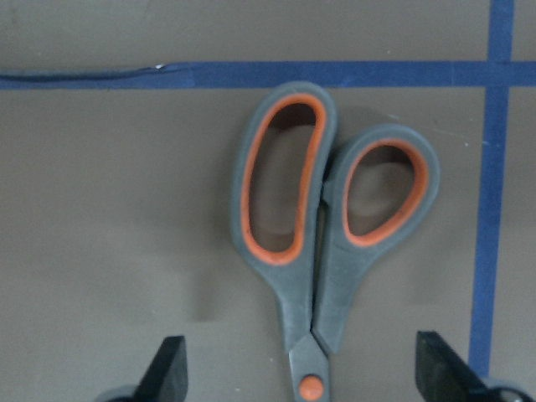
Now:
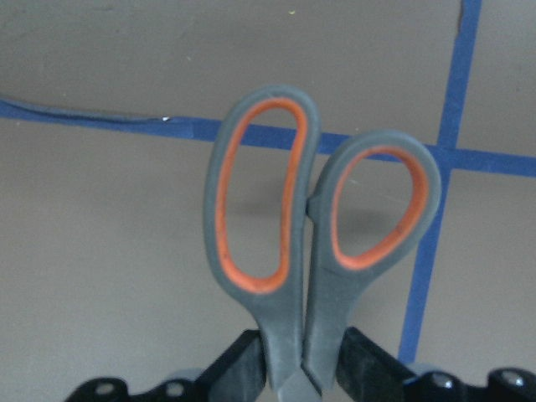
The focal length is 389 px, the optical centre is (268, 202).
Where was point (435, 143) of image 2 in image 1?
[485, 58]
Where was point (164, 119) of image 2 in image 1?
[158, 67]
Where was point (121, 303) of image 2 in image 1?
[133, 295]
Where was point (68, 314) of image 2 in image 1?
[74, 314]
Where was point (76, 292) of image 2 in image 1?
[80, 287]
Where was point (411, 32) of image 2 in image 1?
out of view
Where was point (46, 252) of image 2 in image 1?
[40, 243]
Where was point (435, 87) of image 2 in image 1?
out of view
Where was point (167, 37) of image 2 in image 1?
out of view
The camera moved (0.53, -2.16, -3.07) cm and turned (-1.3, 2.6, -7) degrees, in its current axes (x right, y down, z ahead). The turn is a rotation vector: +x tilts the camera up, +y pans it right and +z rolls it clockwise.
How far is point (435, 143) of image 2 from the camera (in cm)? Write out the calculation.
In image 1: (485, 58)
Lens distortion: small
Without the rotation = (485, 58) rotated by (1.3, -2.6, 7) degrees = (480, 78)
Disparity in y = 78 − 143 = -65 px
Pixels from centre = 78 − 202 = -124 px
Depth = (focal length × move down − pixels from centre × move ahead) ÷ disparity = (389 × (-2.16) − (-124) × (-3.07)) ÷ (-65) = (-840.24 − 380.68) ÷ (-65) = -1220.92 ÷ (-65) = 18.8 cm
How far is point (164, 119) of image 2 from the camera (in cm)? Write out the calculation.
In image 1: (158, 67)
Lens distortion: small
Without the rotation = (158, 67) rotated by (1.3, -2.6, 7) degrees = (156, 41)
Disparity in y = 41 − 119 = -78 px
Pixels from centre = 41 − 202 = -161 px
Depth = (focal length × move down − pixels from centre × move ahead) ÷ disparity = (389 × (-2.16) − (-161) × (-3.07)) ÷ (-78) = (-840.24 − 494.27) ÷ (-78) = -1334.51 ÷ (-78) = 17.1 cm
